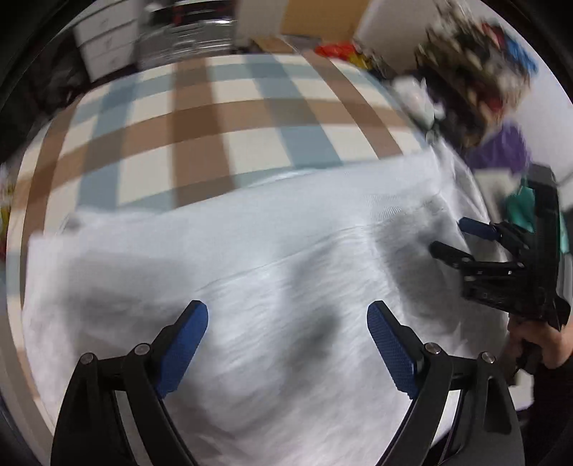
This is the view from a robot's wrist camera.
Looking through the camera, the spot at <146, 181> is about 0.182 metres away.
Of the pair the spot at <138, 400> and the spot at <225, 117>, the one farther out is the spot at <225, 117>.
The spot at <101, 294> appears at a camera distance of 0.129 metres.
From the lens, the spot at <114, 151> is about 0.181 metres away.
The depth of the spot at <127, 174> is 0.180 metres.
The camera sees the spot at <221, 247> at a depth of 0.163 metres.
